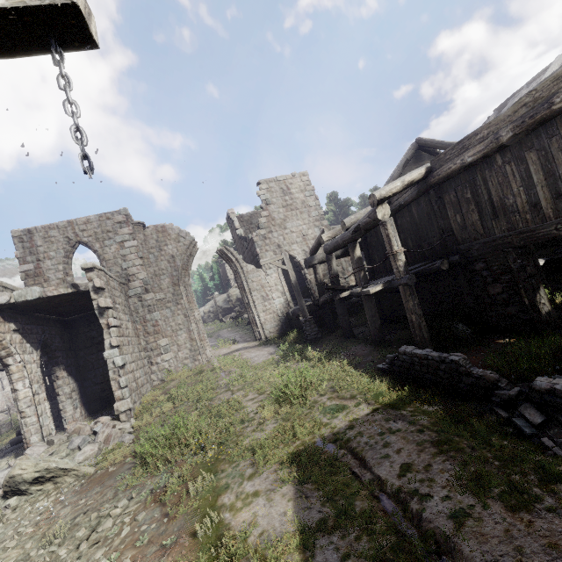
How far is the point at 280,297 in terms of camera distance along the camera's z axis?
1927 cm

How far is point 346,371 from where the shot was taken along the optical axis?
349 inches

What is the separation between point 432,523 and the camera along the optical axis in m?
3.21

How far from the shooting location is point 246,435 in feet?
21.3

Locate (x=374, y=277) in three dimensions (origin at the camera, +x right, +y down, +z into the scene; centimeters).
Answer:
(448, -15, 1346)

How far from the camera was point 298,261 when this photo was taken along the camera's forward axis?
20.2 meters

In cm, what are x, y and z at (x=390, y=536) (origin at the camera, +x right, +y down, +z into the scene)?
(125, 291, 320)

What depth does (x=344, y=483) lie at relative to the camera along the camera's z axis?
4207mm

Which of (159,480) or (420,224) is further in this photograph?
(420,224)

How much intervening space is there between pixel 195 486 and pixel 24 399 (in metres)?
9.27

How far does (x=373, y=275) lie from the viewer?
44.3ft

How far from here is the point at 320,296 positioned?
15.1 metres

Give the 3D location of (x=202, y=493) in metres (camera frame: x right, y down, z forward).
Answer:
(-1.46, 3.93, 5.21)

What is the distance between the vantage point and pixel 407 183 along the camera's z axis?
8.80 meters

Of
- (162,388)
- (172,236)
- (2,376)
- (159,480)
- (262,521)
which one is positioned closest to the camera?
(262,521)

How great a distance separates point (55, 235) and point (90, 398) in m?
9.32

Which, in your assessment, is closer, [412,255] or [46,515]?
[46,515]

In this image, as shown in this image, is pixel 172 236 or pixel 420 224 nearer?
pixel 420 224

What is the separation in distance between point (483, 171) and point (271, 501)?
909 cm

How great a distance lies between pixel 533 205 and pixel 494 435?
5547 mm

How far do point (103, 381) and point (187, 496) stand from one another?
12.8 metres

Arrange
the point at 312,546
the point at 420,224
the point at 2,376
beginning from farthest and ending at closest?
the point at 2,376, the point at 420,224, the point at 312,546

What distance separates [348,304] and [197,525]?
1498 centimetres
